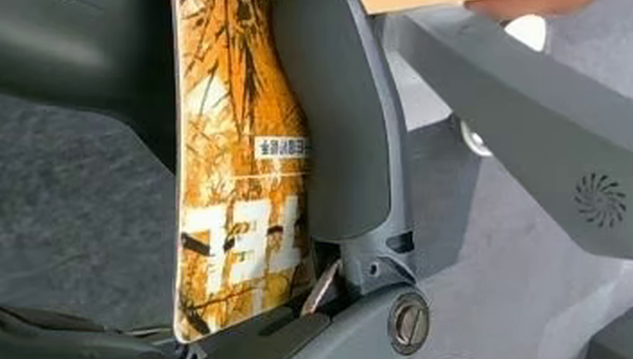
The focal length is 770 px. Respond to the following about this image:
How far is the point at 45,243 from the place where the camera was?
116.8 centimetres

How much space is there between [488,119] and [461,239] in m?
0.749

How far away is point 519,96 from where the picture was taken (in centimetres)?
130.9

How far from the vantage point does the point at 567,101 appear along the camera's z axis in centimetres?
130.2

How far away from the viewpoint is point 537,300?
2.542 meters

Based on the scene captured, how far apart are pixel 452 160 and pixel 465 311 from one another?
0.593 metres

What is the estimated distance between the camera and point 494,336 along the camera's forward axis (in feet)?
8.005

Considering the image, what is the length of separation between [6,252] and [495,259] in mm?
1470

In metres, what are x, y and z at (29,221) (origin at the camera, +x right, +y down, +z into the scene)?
(-0.410, 0.059, 1.133)

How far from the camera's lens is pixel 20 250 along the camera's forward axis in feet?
3.761

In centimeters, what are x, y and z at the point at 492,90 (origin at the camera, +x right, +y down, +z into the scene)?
(30.8, -15.6, 133.3)

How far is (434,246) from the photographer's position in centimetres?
197.1

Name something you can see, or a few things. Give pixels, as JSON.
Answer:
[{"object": "card", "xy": [239, 15]}]

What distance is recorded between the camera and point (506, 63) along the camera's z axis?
1374 millimetres
